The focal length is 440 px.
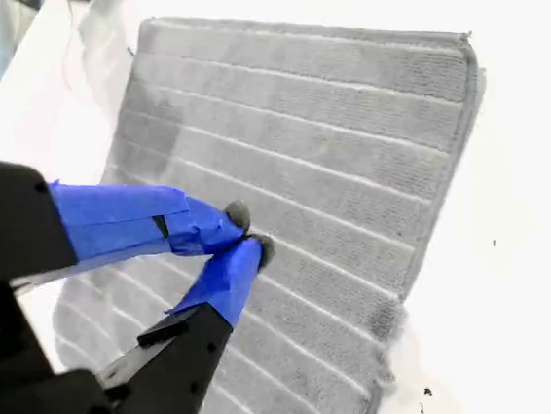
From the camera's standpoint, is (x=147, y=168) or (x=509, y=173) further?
(x=147, y=168)

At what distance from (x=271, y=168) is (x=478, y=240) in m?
0.134

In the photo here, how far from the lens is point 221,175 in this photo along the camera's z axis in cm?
30.8

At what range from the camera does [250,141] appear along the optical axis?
0.977ft

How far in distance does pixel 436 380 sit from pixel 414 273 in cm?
4.9

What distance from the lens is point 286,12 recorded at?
28.3 cm

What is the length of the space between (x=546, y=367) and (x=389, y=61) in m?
0.162

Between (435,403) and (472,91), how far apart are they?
0.479ft

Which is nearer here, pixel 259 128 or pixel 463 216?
pixel 463 216

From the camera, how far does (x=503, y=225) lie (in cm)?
19.3

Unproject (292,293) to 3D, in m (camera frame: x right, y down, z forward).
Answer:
(0.010, 0.051, 0.259)

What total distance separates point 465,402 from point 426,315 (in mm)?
40

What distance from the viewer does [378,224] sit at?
23.1 centimetres

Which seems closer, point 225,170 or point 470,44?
point 470,44

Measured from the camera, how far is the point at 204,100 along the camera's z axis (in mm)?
327

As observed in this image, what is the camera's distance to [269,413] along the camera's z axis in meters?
0.254

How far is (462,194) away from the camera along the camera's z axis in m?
0.205

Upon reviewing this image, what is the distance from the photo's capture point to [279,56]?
0.286 m

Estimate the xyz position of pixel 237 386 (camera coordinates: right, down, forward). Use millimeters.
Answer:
(-23, 109, 272)

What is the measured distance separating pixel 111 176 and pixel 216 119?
125 millimetres

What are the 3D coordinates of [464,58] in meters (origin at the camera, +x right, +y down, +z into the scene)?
(0.091, -0.071, 0.209)
